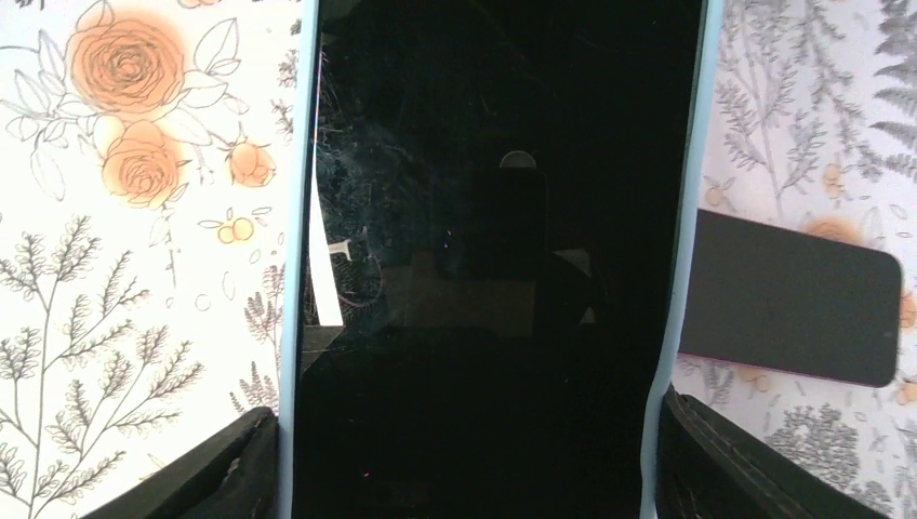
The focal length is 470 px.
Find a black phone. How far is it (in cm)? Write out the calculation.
Pixel: (794, 292)
Edge pixels: (783, 370), (807, 235)
Size in the image = √((807 - 783)² + (370 - 235)²) = 137 px
True size ≈ 7.0 cm
Depth = focal length × true size / size in the image = 470 × 7.0 / 137 = 24.0 cm
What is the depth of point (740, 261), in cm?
22.5
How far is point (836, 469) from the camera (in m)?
0.241
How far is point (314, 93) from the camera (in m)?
0.082
